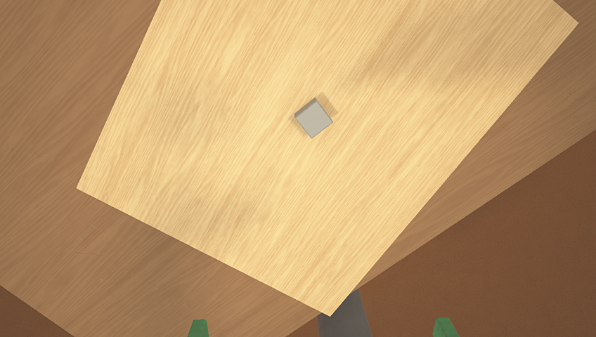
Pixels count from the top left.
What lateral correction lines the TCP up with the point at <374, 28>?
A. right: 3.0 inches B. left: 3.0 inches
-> A
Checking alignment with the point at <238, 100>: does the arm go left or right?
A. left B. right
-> A
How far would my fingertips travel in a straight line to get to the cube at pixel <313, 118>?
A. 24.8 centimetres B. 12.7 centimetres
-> A
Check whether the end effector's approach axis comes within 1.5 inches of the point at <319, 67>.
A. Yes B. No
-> B
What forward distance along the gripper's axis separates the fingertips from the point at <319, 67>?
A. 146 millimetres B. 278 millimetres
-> B
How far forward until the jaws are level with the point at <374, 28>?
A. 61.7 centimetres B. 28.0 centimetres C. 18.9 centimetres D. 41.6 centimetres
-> B
